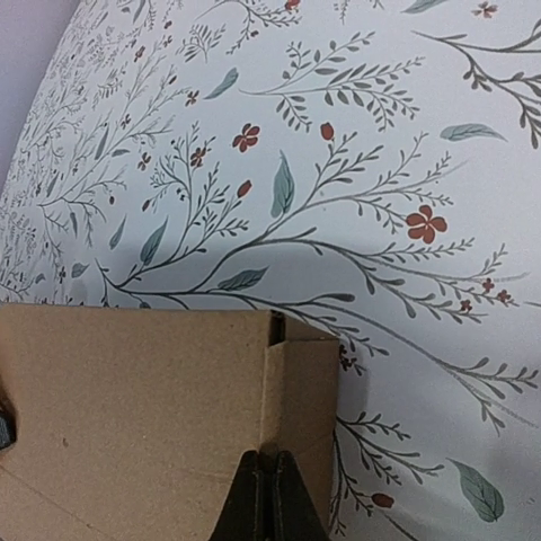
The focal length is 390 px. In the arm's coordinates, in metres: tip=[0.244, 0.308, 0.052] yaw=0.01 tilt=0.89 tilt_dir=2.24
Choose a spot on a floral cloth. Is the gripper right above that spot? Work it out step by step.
Floral cloth: at (386, 171)
Spot straight below the gripper: (316, 446)
Gap right in the picture ≈ 0.023 m
Gap up in the picture ≈ 0.097 m
Picture right, in the arm's axes = (cos(yaw), sin(yaw)) = (cos(0.01), sin(0.01)) = (1.000, 0.010)
Picture up, in the arm's axes = (-sin(yaw), cos(yaw)) = (-0.010, 1.000)
Move = gap right * picture right + gap up * picture up = 0.023 * (1.000, 0.010) + 0.097 * (-0.010, 1.000) = (0.022, 0.097) m
Goal = tip + move = (0.244, 0.308) + (0.022, 0.097) = (0.266, 0.405) m
Distance to move = sqrt(0.022^2 + 0.097^2) = 0.099 m
Lined up (within 0.02 m)? 0.099 >= 0.02, so no
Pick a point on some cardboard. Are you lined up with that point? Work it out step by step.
Cardboard: at (140, 406)
Spot straight below the gripper: (316, 446)
Gap right in the picture ≈ -0.045 m
Gap up in the picture ≈ 0.012 m
Picture right, in the arm's axes = (cos(yaw), sin(yaw)) = (cos(0.01), sin(0.01)) = (1.000, 0.010)
Picture up, in the arm's axes = (-sin(yaw), cos(yaw)) = (-0.010, 1.000)
Move = gap right * picture right + gap up * picture up = -0.045 * (1.000, 0.010) + 0.012 * (-0.010, 1.000) = (-0.045, 0.012) m
Goal = tip + move = (0.244, 0.308) + (-0.045, 0.012) = (0.199, 0.320) m
Distance to move = sqrt((-0.045)^2 + 0.012^2) = 0.047 m
Lined up (within 0.02 m)? 0.047 >= 0.02, so no
